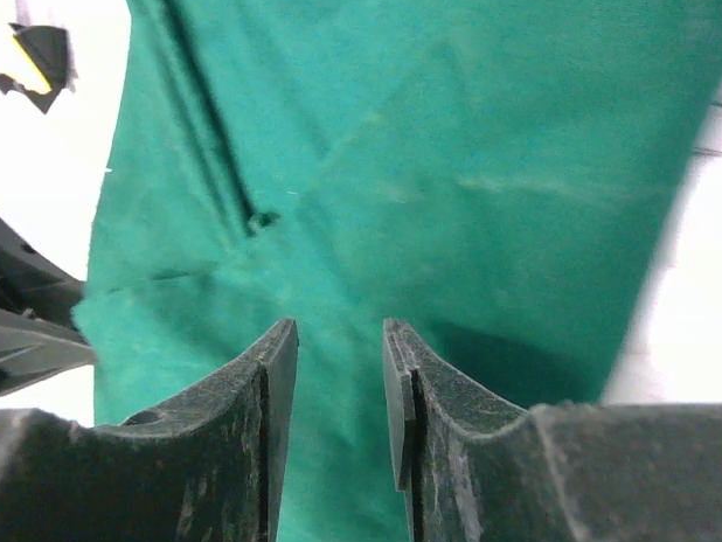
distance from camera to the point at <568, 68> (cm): 11.5
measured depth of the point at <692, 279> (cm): 10.6
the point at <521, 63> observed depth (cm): 12.2
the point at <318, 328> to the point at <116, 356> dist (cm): 11.2
